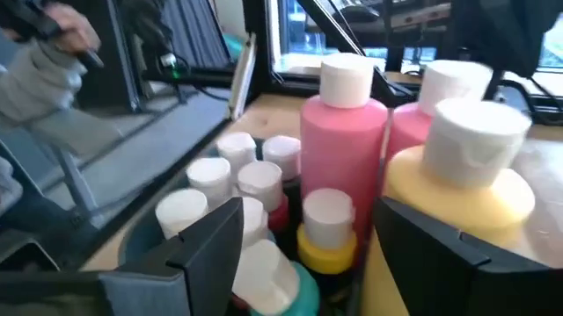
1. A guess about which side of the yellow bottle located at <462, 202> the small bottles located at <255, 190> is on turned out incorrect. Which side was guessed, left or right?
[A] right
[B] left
[A]
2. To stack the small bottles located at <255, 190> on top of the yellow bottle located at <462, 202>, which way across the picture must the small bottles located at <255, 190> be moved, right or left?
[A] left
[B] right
[B]
